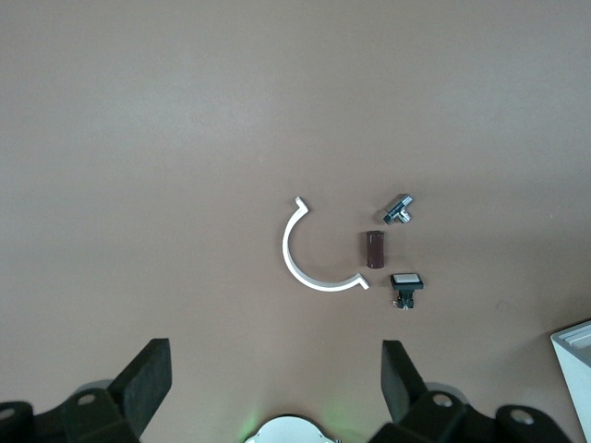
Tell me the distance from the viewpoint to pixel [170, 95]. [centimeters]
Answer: 59.0 cm.
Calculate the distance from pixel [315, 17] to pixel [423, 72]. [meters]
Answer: 0.190 m or so.
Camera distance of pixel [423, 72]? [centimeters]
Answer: I'd estimate 56.4 cm.
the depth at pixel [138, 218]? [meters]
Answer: It's 0.641 m away.
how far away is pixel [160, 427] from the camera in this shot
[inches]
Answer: I'd estimate 29.2 in.
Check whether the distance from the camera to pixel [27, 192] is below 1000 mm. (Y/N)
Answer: Y
